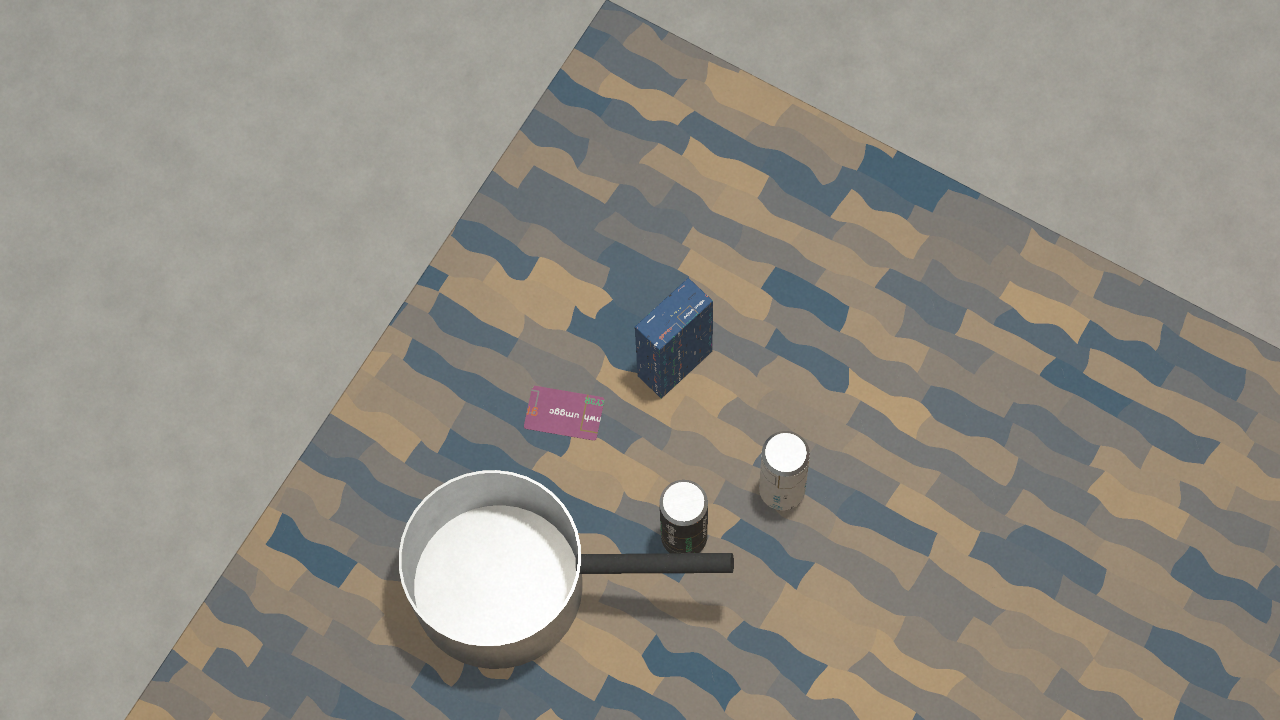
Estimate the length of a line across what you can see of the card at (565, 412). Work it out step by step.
Physical span ≈ 8.4 cm
Edges: (528, 406), (599, 419)
Apparent span = sqrt((599 - 528)^2 + (419 - 406)^2) = 72 px
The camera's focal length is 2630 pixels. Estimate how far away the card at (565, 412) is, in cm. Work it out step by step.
Distance from the camera = focal length * physical span / apparent span = 2630 * 8.4 / 72 = 306.8 cm
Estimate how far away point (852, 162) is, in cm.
316.0
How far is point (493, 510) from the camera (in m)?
3.01
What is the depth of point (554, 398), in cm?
306.1
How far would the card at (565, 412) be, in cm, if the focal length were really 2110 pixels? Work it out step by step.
Distance from the camera = focal length * physical span / apparent span = 2110 * 8.4 / 72 = 246.2 cm
